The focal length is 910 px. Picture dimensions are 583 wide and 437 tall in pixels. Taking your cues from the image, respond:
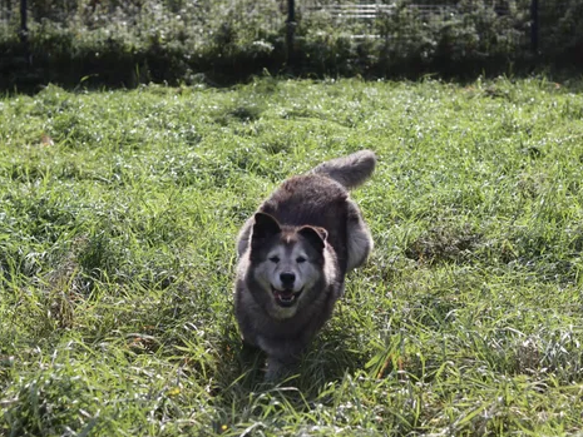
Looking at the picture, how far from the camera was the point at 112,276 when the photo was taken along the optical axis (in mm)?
5348

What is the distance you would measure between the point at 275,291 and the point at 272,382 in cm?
43

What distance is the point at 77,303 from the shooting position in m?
5.02

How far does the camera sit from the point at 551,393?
4003 millimetres

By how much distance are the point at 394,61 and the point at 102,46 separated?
12.4ft

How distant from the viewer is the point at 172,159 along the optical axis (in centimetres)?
738

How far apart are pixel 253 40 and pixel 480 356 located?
326 inches

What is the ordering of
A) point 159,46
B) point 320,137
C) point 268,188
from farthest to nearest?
point 159,46 > point 320,137 > point 268,188

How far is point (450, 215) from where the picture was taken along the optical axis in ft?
20.3

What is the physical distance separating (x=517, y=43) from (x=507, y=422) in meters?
9.18

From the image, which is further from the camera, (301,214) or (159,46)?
(159,46)

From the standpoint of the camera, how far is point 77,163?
7.33 m

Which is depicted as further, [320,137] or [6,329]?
[320,137]

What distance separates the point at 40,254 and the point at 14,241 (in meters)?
0.25

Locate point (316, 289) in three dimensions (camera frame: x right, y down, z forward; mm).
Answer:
(125, 356, 4537)

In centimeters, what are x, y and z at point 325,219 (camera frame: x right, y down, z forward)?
(19, 1, 499)

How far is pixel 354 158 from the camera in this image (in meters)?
5.83

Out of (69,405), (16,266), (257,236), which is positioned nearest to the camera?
(69,405)

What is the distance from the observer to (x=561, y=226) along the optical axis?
5.98 m

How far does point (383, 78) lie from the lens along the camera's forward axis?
37.3 feet

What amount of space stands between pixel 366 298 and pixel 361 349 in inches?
21.2

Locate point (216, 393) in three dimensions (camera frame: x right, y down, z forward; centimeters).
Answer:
(-36, 83, 431)

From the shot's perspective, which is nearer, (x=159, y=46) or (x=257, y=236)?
(x=257, y=236)
